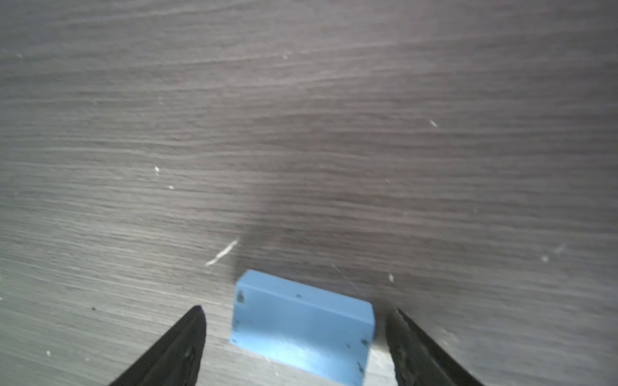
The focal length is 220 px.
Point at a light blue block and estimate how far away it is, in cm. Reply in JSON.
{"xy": [301, 325], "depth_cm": 9.0}
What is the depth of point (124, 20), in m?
0.115
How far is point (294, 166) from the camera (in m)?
0.100
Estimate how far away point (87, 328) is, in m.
0.142
